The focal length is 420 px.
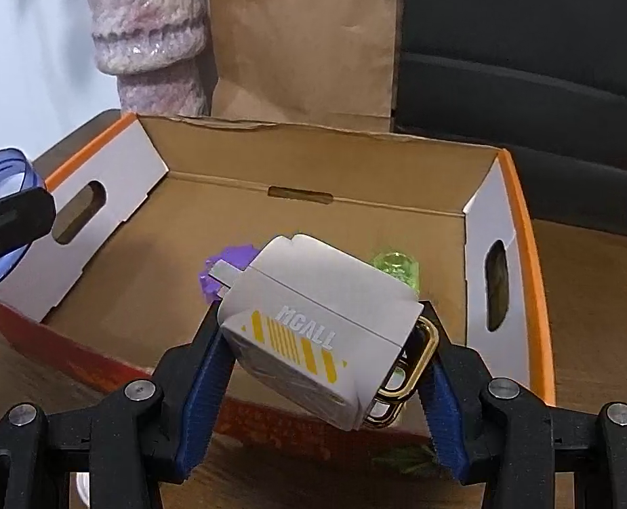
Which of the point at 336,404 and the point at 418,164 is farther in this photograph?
the point at 418,164

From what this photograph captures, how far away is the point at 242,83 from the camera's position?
407 mm

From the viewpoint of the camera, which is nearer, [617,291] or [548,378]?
[548,378]

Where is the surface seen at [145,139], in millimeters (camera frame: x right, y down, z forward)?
(-157, -103, 355)

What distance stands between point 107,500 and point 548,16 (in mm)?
338

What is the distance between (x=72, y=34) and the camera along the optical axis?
49.5 centimetres

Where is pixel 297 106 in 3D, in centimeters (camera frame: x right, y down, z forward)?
(-1.5, -14.2, 38.3)

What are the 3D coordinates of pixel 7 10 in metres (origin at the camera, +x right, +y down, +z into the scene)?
(-0.559, -0.410, 0.497)

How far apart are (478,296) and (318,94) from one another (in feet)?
0.769

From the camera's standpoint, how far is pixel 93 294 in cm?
27.5

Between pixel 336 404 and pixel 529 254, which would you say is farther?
pixel 529 254

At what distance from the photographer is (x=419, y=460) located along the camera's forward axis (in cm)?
15.9

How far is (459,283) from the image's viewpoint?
280mm

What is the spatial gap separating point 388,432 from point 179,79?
0.403 metres

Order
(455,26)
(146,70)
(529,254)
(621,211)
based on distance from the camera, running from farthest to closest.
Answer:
1. (146,70)
2. (621,211)
3. (455,26)
4. (529,254)

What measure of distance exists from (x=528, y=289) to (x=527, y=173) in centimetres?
16.5

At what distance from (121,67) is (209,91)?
122 millimetres

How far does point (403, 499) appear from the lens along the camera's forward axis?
0.178 metres

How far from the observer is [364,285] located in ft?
0.319

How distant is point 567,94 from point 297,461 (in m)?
0.310

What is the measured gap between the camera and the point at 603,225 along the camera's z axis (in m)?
0.309

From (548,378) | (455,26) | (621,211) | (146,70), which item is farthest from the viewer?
(146,70)

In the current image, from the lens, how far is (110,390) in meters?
0.207
